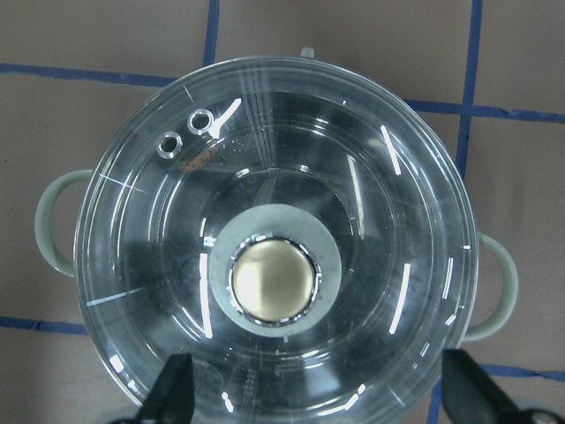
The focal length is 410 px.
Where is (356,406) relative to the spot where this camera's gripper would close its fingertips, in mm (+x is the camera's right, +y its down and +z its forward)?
(33, 63, 94)

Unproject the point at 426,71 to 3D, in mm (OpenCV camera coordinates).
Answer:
(130, -128, 373)

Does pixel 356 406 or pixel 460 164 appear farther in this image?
pixel 460 164

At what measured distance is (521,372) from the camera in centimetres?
38.2

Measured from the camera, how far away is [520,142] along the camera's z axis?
37.5 cm

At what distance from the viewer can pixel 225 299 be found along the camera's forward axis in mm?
191

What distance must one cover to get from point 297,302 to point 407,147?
0.418 feet

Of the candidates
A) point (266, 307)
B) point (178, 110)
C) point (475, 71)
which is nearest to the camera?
point (266, 307)

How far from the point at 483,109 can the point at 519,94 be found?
0.04 m

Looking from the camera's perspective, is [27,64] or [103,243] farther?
[27,64]

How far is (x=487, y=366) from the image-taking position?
0.38 m

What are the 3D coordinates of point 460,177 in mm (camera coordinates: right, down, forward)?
(105, -20, 244)

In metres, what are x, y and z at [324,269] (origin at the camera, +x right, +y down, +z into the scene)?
(0.019, 0.027, 0.195)

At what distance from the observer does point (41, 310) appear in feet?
1.27

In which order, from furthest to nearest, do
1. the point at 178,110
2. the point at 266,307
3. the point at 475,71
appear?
the point at 475,71, the point at 178,110, the point at 266,307

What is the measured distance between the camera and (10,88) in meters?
0.38

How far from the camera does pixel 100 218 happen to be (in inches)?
9.95

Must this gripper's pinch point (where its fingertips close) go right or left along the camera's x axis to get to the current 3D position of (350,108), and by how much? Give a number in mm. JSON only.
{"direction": "right", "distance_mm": 30}

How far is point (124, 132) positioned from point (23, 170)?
0.669 ft

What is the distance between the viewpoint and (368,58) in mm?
373

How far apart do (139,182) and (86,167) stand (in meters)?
0.15

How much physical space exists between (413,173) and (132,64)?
0.27 metres

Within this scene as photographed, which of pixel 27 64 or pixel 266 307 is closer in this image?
pixel 266 307

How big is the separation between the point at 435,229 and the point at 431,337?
2.64 inches

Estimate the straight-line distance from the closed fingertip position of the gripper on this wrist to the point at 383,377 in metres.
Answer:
0.12

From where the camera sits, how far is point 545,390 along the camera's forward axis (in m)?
0.38

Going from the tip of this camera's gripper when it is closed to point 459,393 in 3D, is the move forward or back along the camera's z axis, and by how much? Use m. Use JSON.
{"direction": "back", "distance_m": 0.030}
